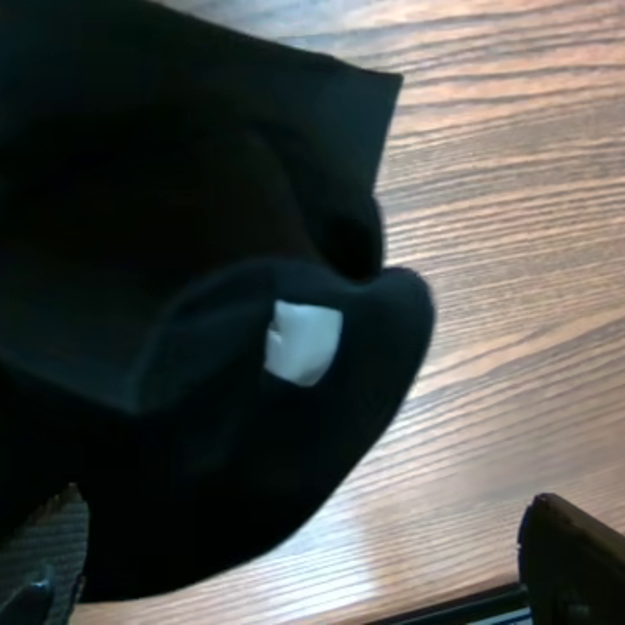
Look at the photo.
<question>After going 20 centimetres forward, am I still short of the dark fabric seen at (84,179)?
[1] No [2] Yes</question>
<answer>1</answer>
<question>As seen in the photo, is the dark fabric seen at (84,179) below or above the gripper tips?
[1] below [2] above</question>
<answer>2</answer>
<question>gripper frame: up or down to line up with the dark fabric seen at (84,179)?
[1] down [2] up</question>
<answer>2</answer>
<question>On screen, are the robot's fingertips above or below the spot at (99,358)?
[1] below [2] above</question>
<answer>1</answer>
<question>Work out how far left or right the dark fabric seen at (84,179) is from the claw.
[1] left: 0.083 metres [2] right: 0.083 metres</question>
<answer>1</answer>
